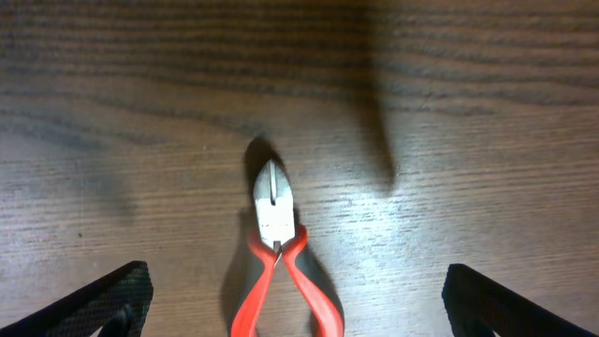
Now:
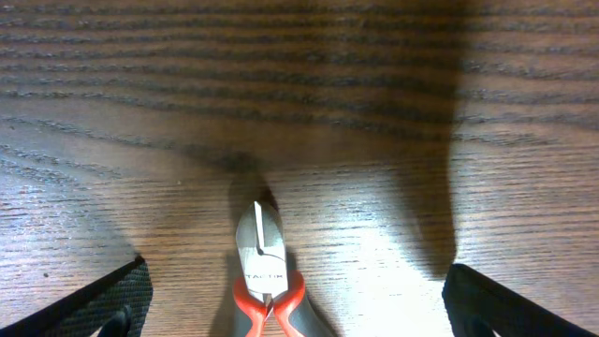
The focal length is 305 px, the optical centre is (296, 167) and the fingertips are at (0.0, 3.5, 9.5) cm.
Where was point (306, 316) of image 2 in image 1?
[308, 263]
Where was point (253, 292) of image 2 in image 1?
[265, 240]
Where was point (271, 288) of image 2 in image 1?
[280, 235]
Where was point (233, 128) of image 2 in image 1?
[252, 101]
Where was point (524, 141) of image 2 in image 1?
[476, 112]
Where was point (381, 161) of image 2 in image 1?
[368, 128]
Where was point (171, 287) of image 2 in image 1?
[191, 244]
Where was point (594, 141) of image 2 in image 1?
[526, 112]
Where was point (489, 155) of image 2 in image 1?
[451, 123]
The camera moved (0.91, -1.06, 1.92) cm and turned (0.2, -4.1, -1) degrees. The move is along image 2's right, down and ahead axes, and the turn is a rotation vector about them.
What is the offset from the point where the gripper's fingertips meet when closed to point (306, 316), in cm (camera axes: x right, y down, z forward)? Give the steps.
In image 1: (308, 263)
Lens distortion: small
Without the rotation = (308, 263) rotated by (-0.2, 4.1, 1) degrees = (328, 265)
Disparity in y = 265 - 316 = -51 px
Pixels from centre = 265 - 167 = 98 px
Depth = (focal length × move down - pixels from centre × move ahead) / disparity = (305 × (-1.06) - 98 × 1.92) / (-51) = (-323.3 - 188.16) / (-51) = -511.46 / (-51) = 10.0 cm
Right of the camera = (x - centre x) × depth / focal length = (306 - 296) × 10.0 / 305 = 0.3 cm
Down from the camera = (y - centre y) × depth / focal length = (316 - 167) × 10.0 / 305 = 4.9 cm
Offset = (right, down, depth) - fingertips = (0.3, 4.9, 10.0) - (0.0, 3.5, 9.5) = (0.3, 1.4, 0.5) cm
Between the fingers? maybe
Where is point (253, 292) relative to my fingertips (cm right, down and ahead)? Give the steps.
In image 1: (265, 240)
Lens distortion: small
Without the rotation = (265, 240) rotated by (-0.2, 4.1, 1) degrees = (286, 240)
Disparity in y = 240 - 292 = -52 px
Pixels from centre = 240 - 167 = 73 px
Depth = (focal length × move down - pixels from centre × move ahead) / disparity = (305 × (-1.06) - 73 × 1.92) / (-52) = (-323.3 - 140.16) / (-52) = -463.46 / (-52) = 8.9 cm
Right of the camera = (x - centre x) × depth / focal length = (253 - 296) × 8.9 / 305 = -1.3 cm
Down from the camera = (y - centre y) × depth / focal length = (292 - 167) × 8.9 / 305 = 3.6 cm
Offset = (right, down, depth) - fingertips = (-1.3, 3.6, 8.9) - (0.0, 3.5, 9.5) = (-1.3, 0.1, -0.6) cm
Between the fingers? yes
